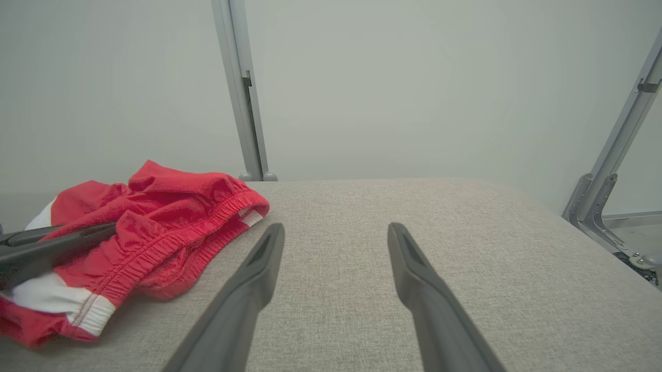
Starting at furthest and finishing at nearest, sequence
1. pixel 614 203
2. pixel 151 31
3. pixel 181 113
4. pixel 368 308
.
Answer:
pixel 614 203 > pixel 181 113 > pixel 151 31 > pixel 368 308

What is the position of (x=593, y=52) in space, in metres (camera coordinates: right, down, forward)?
(0.629, -0.373, 0.574)

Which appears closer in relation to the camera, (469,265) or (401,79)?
(469,265)

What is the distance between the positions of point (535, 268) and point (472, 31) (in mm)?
580

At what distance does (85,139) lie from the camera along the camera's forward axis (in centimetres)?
66.9

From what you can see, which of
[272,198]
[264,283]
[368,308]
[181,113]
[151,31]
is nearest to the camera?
[264,283]

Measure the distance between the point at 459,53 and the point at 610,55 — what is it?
14.95 inches

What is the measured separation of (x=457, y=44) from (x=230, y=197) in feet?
2.059

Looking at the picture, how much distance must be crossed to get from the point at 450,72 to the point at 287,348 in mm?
686

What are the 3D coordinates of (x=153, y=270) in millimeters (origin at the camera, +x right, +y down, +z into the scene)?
(-131, 47, 186)

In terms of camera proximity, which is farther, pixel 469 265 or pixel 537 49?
pixel 537 49

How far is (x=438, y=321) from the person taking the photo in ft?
0.211

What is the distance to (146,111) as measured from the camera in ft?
2.102

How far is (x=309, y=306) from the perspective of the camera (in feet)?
0.623

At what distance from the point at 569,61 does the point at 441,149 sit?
0.351m

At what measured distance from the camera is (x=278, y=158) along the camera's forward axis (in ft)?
2.377

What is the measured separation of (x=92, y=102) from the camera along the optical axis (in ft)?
2.039

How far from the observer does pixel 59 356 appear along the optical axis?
15.7cm

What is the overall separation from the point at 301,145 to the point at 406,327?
23.63 inches

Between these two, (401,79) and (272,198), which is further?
(401,79)

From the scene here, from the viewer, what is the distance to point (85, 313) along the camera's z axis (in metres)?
0.151

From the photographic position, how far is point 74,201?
0.707 feet

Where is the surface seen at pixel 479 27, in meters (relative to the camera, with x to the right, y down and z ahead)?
(0.333, -0.406, 0.558)
